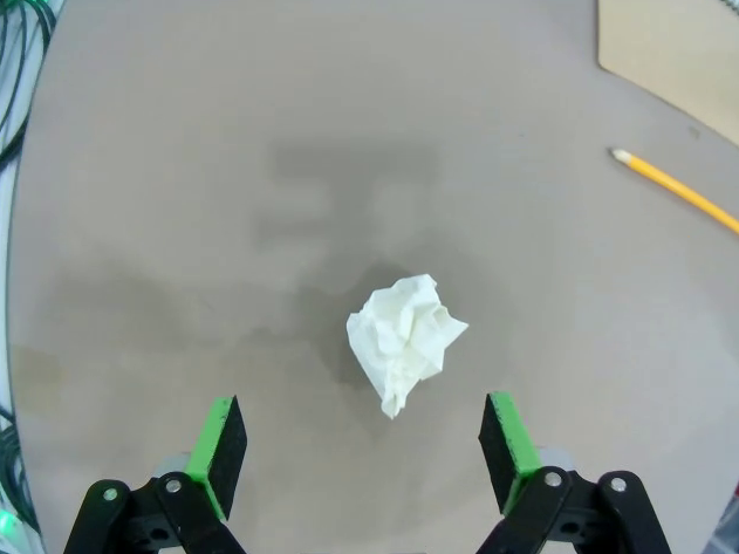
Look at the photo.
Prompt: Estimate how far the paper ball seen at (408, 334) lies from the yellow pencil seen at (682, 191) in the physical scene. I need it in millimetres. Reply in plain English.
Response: The distance from the yellow pencil seen at (682, 191) to the paper ball seen at (408, 334) is 197 millimetres.

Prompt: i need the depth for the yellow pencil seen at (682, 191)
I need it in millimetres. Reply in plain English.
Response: The camera sees the yellow pencil seen at (682, 191) at a depth of 212 millimetres.

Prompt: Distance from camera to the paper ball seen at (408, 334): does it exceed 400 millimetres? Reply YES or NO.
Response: NO.

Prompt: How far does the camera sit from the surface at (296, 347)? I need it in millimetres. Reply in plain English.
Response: The scene depth at the surface at (296, 347) is 203 millimetres.

